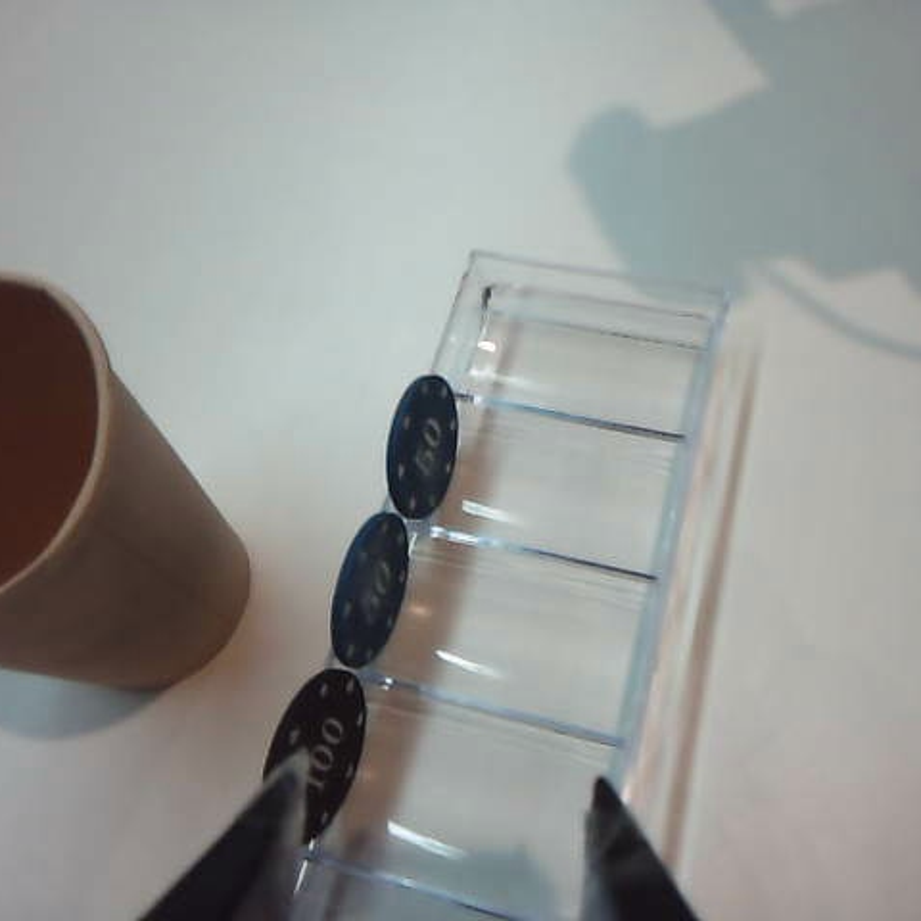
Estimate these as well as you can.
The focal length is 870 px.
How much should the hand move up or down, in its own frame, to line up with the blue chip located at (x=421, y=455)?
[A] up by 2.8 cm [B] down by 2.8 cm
[B] down by 2.8 cm
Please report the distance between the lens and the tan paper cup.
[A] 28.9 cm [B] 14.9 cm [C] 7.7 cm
[B] 14.9 cm
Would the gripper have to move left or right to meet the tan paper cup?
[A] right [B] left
[B] left
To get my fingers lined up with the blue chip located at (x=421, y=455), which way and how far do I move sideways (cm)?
Left by 1.9 cm
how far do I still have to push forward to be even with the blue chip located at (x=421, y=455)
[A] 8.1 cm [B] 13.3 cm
[B] 13.3 cm
